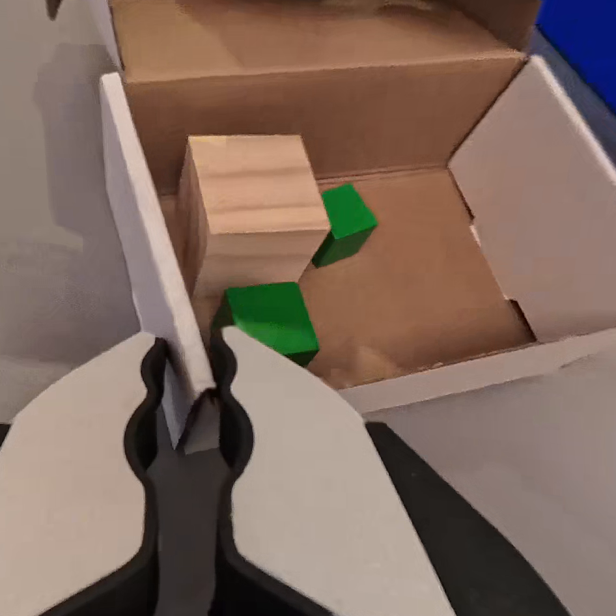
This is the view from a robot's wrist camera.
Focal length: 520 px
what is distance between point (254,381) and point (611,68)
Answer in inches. They're about 12.3 inches apart.
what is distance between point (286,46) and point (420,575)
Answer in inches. They're about 7.2 inches apart.
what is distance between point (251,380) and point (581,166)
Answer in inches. They're about 6.3 inches apart.
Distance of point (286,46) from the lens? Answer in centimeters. It's about 19.9 centimeters away.
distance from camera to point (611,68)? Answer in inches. About 13.2 inches from the camera.
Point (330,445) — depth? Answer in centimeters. About 9.0 centimeters.
